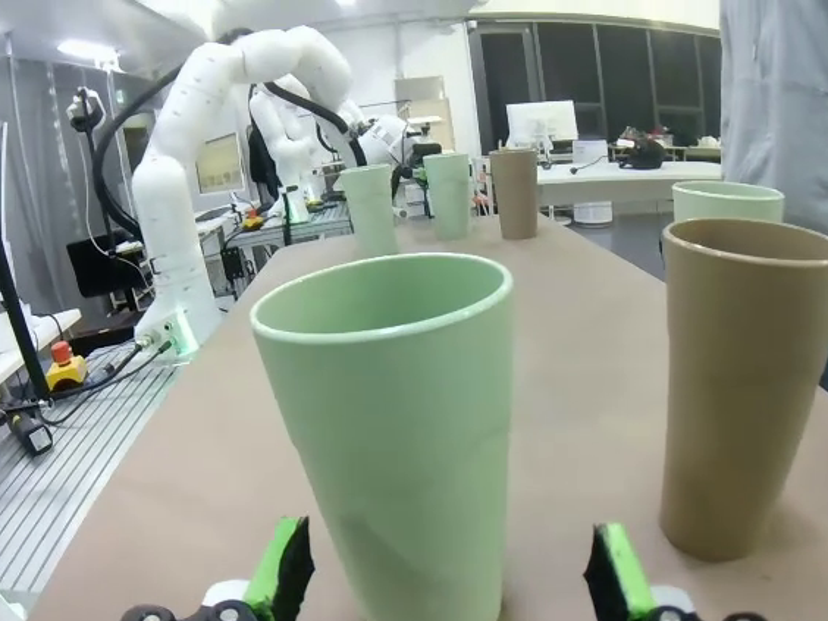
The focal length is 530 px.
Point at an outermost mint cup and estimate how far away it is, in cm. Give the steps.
Location: (447, 169)
Edges: (431, 198), (468, 195)
Size in the image = sqrt((468 - 431)^2 + (198 - 195)^2) = 37 px
Real size ≈ 7.0 cm
Depth = focal length * real size / size in the image = 530 * 7.0 / 37 = 100.3 cm
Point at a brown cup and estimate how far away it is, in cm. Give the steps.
Location: (511, 165)
Edges: (494, 195), (536, 193)
Size in the image = sqrt((536 - 494)^2 + (195 - 193)^2) = 42 px
Real size ≈ 7.4 cm
Depth = focal length * real size / size in the image = 530 * 7.4 / 42 = 93.4 cm
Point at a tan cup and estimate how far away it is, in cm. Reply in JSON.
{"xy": [753, 287], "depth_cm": 16.5}
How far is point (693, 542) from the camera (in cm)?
23.4
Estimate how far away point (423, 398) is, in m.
0.147
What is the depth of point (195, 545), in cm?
30.0
